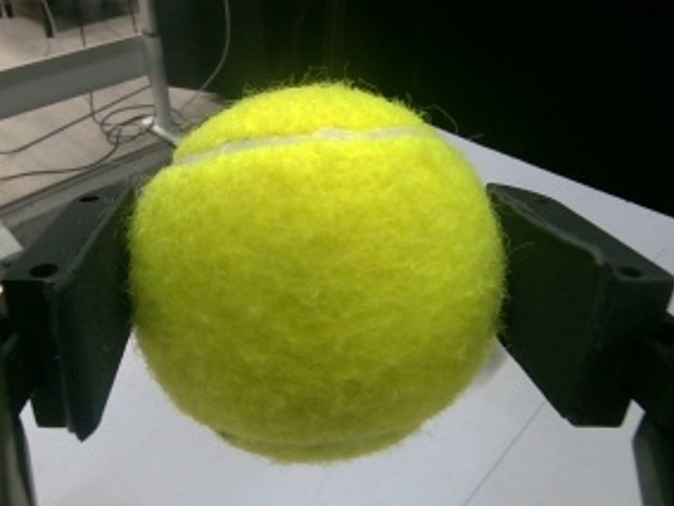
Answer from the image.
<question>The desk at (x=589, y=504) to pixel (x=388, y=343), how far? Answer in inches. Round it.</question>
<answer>Around 12 inches.</answer>
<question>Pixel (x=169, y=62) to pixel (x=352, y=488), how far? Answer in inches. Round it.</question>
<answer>Around 84 inches.</answer>
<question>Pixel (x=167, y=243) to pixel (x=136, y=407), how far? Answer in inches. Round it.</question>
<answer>Around 11 inches.</answer>
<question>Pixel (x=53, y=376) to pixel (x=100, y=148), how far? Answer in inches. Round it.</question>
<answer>Around 86 inches.</answer>
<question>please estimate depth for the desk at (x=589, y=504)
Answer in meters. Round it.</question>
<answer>I'd say 0.31 meters.</answer>
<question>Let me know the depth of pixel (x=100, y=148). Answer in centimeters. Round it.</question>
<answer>The camera is 200 centimeters from pixel (x=100, y=148).</answer>
